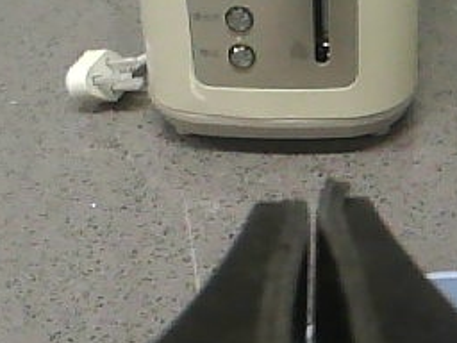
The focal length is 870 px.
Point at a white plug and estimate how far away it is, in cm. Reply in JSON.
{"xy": [102, 74], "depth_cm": 50.9}
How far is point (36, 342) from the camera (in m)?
0.359
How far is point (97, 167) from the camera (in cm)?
46.8
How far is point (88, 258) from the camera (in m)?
0.404
